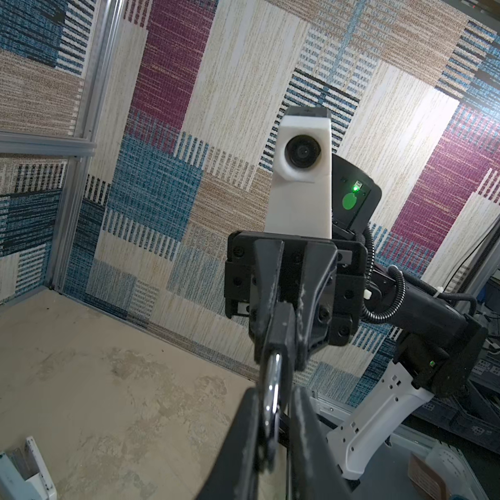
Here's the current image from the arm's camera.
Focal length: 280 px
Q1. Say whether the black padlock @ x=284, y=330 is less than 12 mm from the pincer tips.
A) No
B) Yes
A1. A) No

